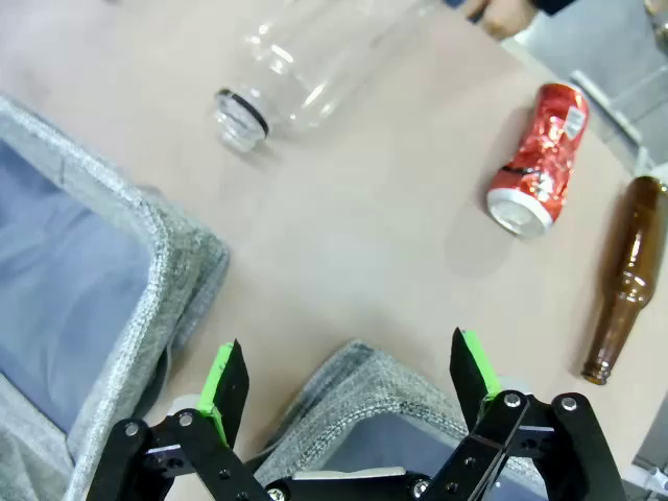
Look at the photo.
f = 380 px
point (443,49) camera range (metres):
0.28
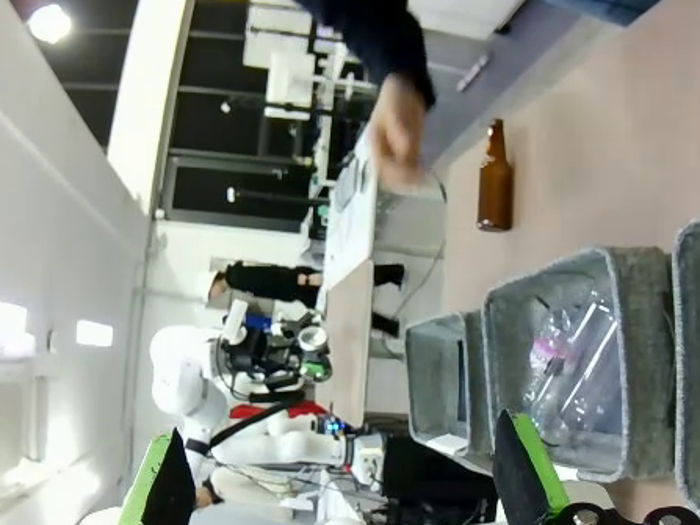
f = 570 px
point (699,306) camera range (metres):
0.38
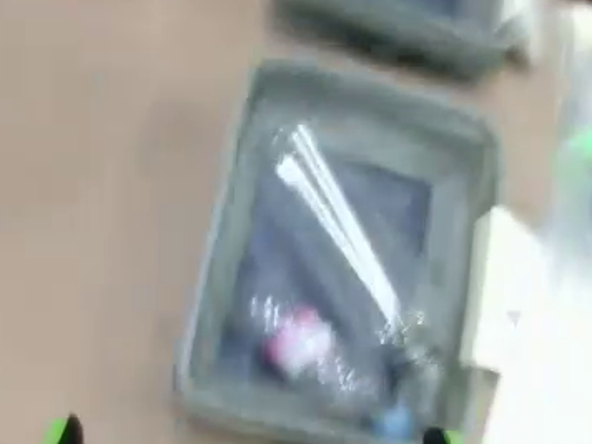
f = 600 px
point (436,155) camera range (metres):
0.55
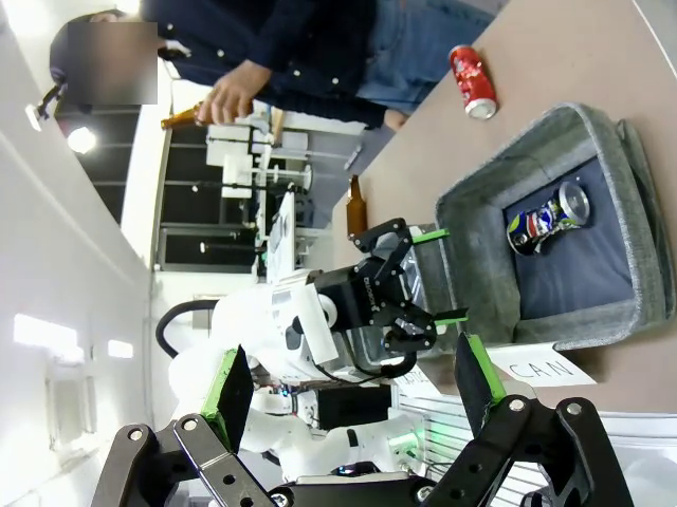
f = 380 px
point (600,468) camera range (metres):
0.06
